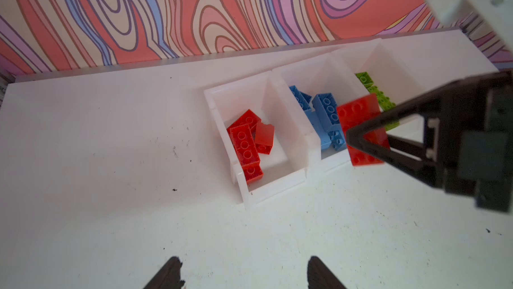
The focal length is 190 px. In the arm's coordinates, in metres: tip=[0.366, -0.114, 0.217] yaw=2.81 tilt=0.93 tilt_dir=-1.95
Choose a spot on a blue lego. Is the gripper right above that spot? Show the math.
Blue lego: pixel (324, 102)
Going straight down, the gripper lands at: (233, 265)
Offset right in the image ≈ 0.155 m
Offset up in the image ≈ 0.238 m
Image right, in the arm's axes = (cos(yaw), sin(yaw)) = (cos(2.81), sin(2.81)) = (-0.946, 0.326)
Image up, in the arm's axes = (-sin(yaw), cos(yaw)) = (-0.326, -0.946)
Move = offset right × image right + offset up × image up = 0.155 × (-0.946, 0.326) + 0.238 × (-0.326, -0.946) = (-0.224, -0.175) m
New position = tip + move = (0.366, -0.114) + (-0.224, -0.175) = (0.142, -0.289) m
Length of the move = √((-0.224)² + (-0.175)²) = 0.284 m
Lined up (within 0.02 m)? 0.284 ≥ 0.02, so no
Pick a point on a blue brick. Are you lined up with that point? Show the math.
Blue brick: pixel (325, 138)
Going straight down, the gripper lands at: (233, 265)
Offset right in the image ≈ 0.156 m
Offset up in the image ≈ 0.180 m
Image right, in the arm's axes = (cos(yaw), sin(yaw)) = (cos(2.81), sin(2.81)) = (-0.946, 0.326)
Image up, in the arm's axes = (-sin(yaw), cos(yaw)) = (-0.326, -0.946)
Move = offset right × image right + offset up × image up = 0.156 × (-0.946, 0.326) + 0.180 × (-0.326, -0.946) = (-0.206, -0.119) m
New position = tip + move = (0.366, -0.114) + (-0.206, -0.119) = (0.160, -0.233) m
Length of the move = √((-0.206)² + (-0.119)²) = 0.238 m
Lined up (within 0.02 m)? 0.238 ≥ 0.02, so no
